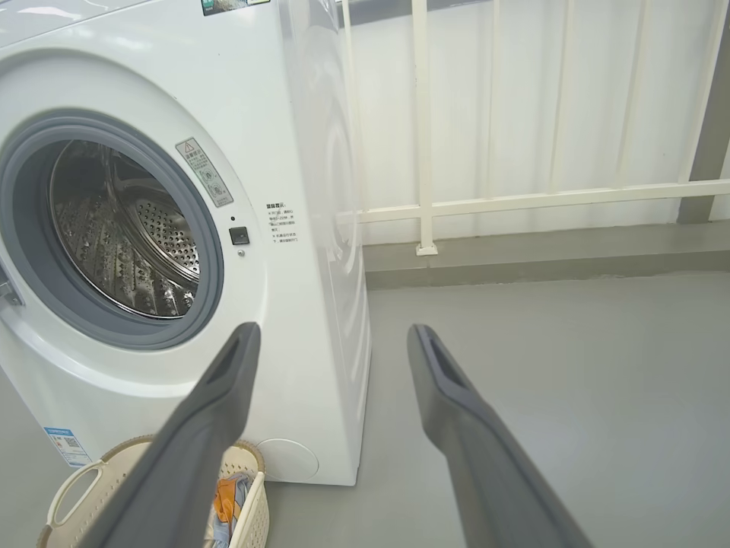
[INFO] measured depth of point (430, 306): 111.2 cm
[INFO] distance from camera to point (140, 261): 65.7 cm
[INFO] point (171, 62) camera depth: 33.5 cm
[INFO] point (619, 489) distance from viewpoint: 58.6 cm
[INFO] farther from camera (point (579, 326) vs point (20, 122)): Point (579, 326)
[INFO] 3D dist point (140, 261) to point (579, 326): 100.5 cm
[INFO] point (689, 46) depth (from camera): 98.7 cm
